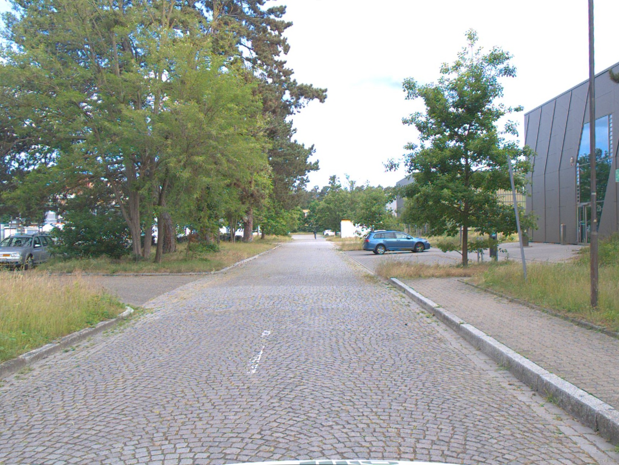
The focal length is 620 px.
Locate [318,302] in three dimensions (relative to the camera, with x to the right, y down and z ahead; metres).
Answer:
(0.19, 1.45, 13.60)

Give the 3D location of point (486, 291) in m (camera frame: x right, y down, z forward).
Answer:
(4.05, 1.29, 14.25)

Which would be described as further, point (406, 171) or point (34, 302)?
point (406, 171)

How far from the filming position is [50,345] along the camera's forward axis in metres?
9.00

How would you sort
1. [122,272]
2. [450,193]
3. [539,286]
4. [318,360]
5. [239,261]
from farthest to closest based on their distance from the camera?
1. [239,261]
2. [122,272]
3. [450,193]
4. [539,286]
5. [318,360]

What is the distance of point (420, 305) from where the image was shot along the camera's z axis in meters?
13.5

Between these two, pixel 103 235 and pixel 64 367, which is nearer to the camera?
pixel 64 367

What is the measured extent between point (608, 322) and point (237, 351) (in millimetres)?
5212

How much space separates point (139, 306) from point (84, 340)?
14.7ft

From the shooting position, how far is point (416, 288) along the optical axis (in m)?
15.7

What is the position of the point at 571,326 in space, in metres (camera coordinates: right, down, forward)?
(3.89, 1.32, 9.24)

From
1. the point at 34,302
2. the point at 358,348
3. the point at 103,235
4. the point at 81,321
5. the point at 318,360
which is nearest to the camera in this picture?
the point at 318,360

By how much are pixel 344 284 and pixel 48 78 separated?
13034mm

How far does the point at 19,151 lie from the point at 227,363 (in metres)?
29.1

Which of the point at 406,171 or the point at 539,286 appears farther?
the point at 406,171

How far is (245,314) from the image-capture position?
1195 cm

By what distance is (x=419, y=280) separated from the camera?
1795 cm

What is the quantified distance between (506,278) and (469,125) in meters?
7.82

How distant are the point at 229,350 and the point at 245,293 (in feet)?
25.0

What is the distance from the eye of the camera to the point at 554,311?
34.0ft

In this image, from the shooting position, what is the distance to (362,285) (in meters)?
17.7

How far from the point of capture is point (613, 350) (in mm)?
7342

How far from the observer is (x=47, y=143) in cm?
3012
